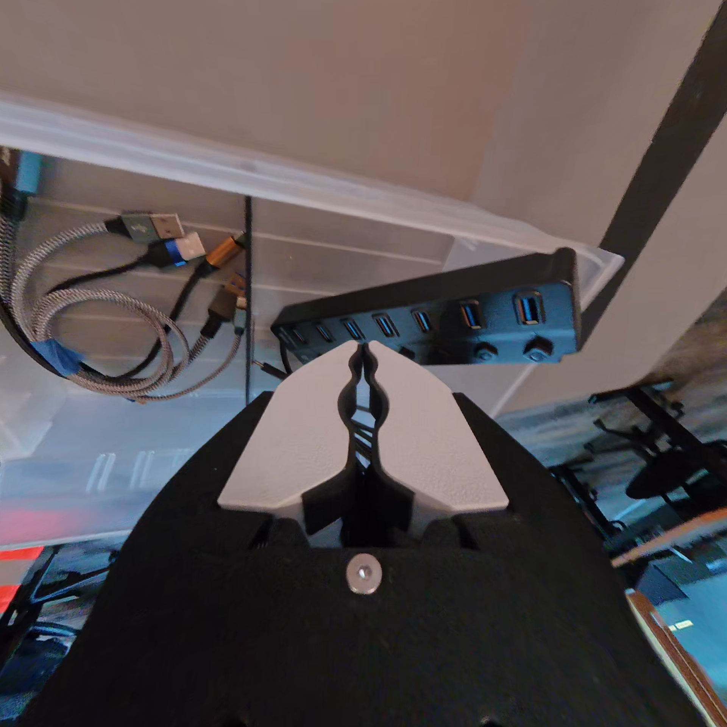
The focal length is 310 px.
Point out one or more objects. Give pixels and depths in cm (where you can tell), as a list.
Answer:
- clear plastic bin [275,181]
- dark divider [248,299]: 19.3 cm
- black multi-port hub [452,319]: 14.1 cm

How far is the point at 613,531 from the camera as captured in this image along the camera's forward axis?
2.237 m

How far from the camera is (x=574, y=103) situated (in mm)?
171

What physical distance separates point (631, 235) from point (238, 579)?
33.5 cm

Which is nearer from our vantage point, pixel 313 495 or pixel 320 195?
pixel 313 495

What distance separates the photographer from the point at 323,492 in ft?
0.223

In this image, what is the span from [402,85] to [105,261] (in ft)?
0.608

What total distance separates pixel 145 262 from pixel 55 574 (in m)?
2.658

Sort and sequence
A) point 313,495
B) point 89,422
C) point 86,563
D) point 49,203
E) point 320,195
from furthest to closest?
point 86,563
point 89,422
point 49,203
point 320,195
point 313,495

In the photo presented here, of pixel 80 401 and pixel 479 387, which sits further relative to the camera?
pixel 80 401

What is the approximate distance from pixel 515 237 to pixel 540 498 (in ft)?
0.310

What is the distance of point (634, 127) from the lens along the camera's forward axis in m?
0.188

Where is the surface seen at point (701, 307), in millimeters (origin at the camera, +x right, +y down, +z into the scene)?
(369, -61, 333)

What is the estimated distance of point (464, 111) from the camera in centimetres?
16.3

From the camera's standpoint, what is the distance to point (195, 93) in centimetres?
13.6

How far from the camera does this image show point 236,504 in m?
0.064

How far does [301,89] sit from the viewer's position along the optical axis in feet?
0.469

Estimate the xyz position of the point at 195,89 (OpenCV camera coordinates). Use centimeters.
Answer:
(-7.4, -12.1, 13.5)
